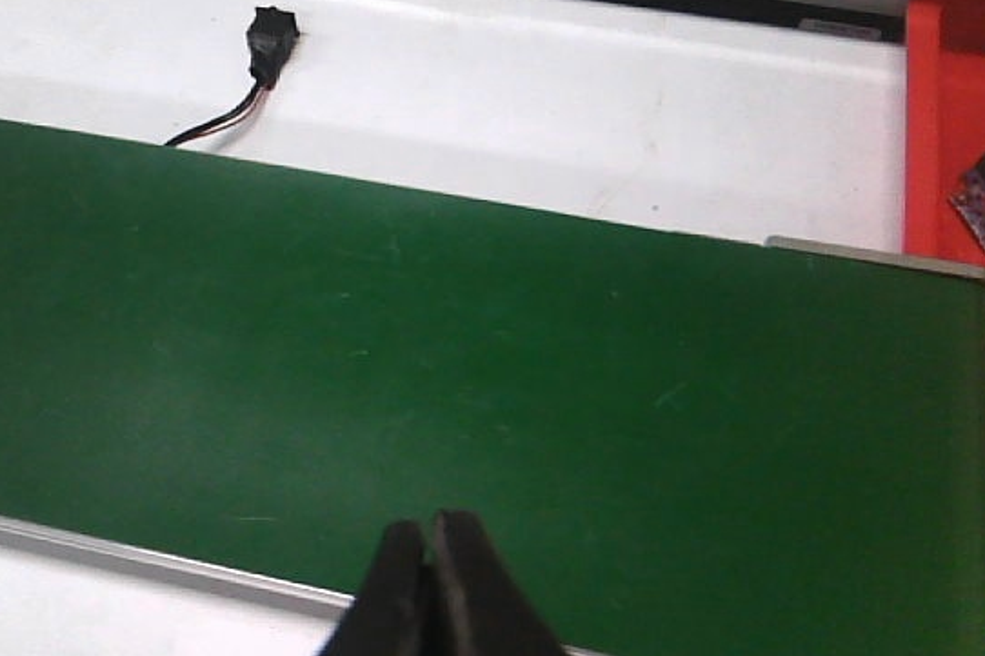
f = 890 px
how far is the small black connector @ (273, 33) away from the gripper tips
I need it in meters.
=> Approximately 0.380 m
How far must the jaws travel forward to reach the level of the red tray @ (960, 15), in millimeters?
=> Approximately 345 mm
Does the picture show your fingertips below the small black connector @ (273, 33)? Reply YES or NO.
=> YES
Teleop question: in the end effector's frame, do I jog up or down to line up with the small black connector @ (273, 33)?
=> Up
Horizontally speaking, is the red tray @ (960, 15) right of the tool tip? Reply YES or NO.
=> YES
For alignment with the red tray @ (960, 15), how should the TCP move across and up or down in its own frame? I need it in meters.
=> 0.241 m to the right, 0.067 m up
